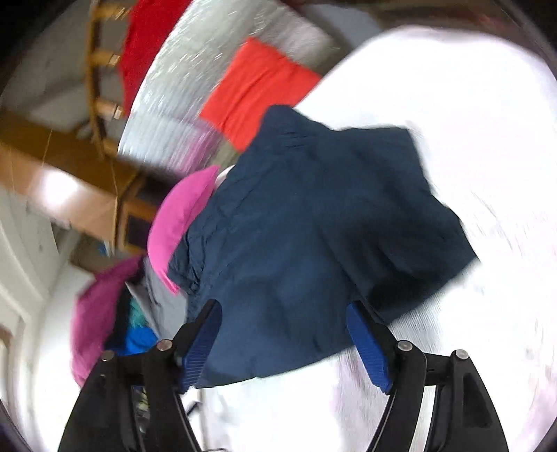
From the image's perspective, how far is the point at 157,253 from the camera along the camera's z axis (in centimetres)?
58.4

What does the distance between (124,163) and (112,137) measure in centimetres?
19.7

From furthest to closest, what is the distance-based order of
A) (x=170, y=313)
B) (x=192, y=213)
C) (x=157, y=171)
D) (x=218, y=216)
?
(x=157, y=171) → (x=170, y=313) → (x=192, y=213) → (x=218, y=216)

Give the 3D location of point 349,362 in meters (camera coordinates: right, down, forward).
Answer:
(0.060, 0.104, 0.164)

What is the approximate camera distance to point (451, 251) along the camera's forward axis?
0.393 ft

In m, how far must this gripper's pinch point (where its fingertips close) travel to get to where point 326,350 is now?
0.07

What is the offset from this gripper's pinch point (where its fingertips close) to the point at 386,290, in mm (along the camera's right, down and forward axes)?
(76, -3, 14)

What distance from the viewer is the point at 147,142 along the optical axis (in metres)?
0.80

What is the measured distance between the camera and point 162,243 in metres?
0.57

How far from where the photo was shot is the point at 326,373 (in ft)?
0.58

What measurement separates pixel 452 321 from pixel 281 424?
220mm

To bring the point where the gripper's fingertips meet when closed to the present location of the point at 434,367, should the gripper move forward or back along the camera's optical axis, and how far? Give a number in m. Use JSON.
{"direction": "back", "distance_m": 0.070}

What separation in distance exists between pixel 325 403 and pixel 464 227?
199 millimetres

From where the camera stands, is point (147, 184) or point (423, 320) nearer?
point (423, 320)

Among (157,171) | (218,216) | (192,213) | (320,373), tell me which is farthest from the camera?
(157,171)

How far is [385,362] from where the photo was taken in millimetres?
64

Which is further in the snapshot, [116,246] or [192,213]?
[116,246]

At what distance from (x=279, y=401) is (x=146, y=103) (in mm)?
1098

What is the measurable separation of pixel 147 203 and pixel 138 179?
0.16 metres

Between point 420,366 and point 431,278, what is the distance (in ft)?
0.30

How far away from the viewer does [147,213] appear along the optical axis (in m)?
0.88

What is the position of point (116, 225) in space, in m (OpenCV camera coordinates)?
(-0.873, -0.106, 0.886)

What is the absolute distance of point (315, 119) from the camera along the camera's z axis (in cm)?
38.1

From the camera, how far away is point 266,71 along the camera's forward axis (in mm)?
555

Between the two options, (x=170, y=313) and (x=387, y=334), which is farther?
(x=170, y=313)

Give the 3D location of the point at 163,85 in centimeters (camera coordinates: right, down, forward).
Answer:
(-50.0, -67.6, 60.7)

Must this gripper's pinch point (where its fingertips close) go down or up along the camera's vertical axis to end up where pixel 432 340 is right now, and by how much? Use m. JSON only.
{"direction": "down", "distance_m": 0.035}
